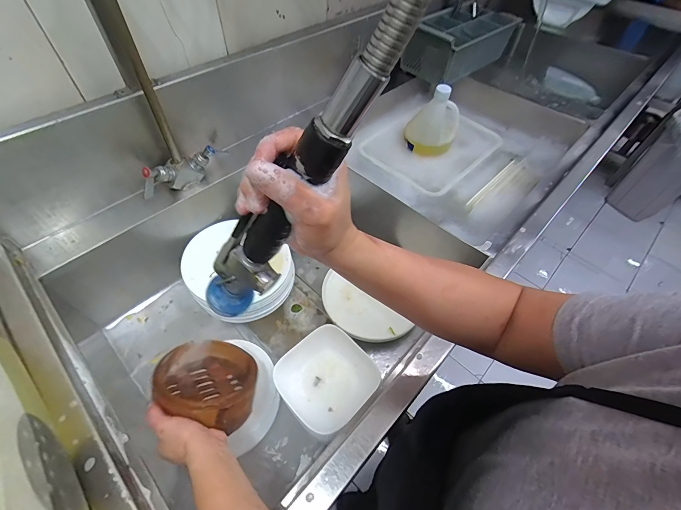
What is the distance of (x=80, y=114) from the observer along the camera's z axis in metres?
0.562

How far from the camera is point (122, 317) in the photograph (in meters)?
0.735

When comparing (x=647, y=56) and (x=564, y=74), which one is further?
(x=564, y=74)

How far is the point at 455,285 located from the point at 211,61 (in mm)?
694

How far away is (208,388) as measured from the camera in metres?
0.495

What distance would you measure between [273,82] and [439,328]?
706 millimetres

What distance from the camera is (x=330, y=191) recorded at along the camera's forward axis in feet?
0.756

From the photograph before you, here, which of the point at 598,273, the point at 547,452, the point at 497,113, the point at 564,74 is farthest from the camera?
the point at 598,273

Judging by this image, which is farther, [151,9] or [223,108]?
[223,108]

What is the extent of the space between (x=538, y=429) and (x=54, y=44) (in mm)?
794

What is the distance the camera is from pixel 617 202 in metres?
1.758

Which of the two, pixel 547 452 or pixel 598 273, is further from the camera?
pixel 598 273

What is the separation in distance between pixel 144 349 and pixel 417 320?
63.4 cm

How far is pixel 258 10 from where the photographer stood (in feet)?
2.305

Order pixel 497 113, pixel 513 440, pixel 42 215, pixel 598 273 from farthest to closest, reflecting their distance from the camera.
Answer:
pixel 598 273 > pixel 497 113 > pixel 42 215 > pixel 513 440

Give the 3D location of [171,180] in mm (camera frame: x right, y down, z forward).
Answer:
(-347, -153, 678)

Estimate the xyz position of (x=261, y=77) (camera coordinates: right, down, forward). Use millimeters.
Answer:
(-182, -409, 758)

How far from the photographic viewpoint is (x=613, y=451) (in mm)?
176

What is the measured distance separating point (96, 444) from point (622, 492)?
50.7 cm

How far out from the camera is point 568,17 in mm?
1144

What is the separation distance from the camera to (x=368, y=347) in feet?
2.299

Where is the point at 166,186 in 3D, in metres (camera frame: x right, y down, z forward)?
(-0.366, -0.145, 0.694)

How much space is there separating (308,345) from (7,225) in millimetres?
544
